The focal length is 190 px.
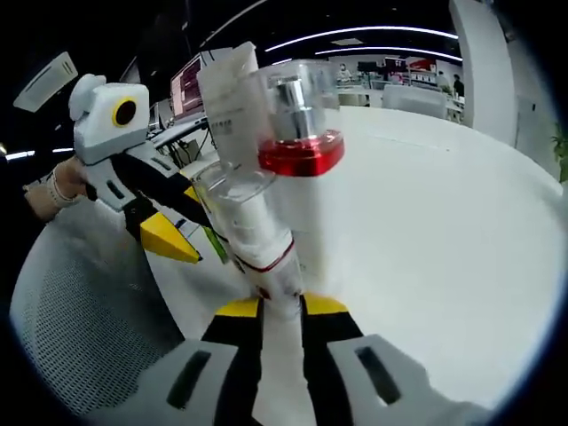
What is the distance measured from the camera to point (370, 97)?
1.761 meters

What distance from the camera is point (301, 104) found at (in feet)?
0.226

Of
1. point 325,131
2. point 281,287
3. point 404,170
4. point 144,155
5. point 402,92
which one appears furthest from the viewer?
point 402,92

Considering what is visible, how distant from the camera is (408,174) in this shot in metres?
0.267

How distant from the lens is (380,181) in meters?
0.267

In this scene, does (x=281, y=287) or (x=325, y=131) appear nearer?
(x=325, y=131)

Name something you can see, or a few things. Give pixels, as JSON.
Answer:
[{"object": "clear-capped white bottle", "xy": [253, 226]}, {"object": "red-banded clear jar", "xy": [303, 133]}]

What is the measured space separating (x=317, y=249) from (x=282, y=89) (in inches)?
3.28

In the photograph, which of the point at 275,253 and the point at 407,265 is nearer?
the point at 275,253

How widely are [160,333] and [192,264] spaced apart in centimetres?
9.9

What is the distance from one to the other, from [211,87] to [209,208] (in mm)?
77

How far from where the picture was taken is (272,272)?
0.093 metres

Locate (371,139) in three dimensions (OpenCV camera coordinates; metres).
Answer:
(0.232, -0.188, 0.418)

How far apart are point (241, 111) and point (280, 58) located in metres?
6.130

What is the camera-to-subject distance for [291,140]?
0.077 m

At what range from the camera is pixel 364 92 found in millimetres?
1869

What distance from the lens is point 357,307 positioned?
0.436 ft

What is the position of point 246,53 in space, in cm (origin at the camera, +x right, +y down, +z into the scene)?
(-1.8, -8.0, 6.8)
